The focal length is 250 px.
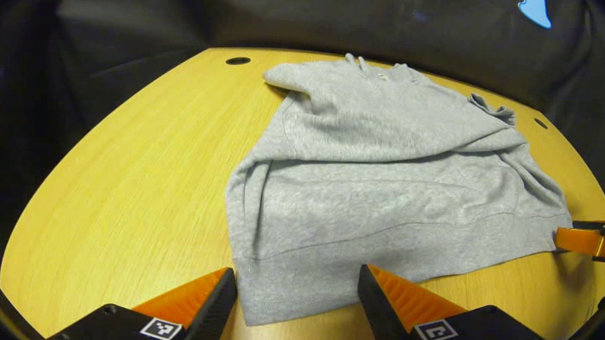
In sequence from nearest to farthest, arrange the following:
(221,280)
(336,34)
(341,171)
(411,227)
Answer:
(221,280) < (411,227) < (341,171) < (336,34)

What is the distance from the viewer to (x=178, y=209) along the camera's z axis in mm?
179

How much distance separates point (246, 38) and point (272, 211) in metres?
0.523

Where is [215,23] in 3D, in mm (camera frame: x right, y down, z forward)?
(-211, -408, 459)

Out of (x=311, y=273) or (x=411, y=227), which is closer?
(x=311, y=273)

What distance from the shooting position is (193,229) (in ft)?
0.550

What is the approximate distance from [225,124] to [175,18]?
1.495 ft

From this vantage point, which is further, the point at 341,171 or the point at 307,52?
the point at 307,52

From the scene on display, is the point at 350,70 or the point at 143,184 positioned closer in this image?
the point at 143,184

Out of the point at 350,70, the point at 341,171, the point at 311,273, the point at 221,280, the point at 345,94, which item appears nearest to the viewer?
the point at 221,280

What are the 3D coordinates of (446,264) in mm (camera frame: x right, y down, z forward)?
(112, 83, 151)

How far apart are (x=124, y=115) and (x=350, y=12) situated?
498 millimetres

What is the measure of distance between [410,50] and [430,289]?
556mm

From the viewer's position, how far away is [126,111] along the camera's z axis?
0.293 meters

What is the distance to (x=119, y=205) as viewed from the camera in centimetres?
17.3

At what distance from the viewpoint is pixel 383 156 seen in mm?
230

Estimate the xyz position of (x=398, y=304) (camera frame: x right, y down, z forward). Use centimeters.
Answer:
(4.8, 7.5, 9.6)

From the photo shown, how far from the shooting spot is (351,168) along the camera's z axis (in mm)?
220

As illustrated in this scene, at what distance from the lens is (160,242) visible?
0.508 feet

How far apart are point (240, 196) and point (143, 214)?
9.0cm

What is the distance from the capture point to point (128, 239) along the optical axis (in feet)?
0.495

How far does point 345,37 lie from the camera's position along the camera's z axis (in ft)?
1.539

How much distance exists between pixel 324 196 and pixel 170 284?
0.138 m
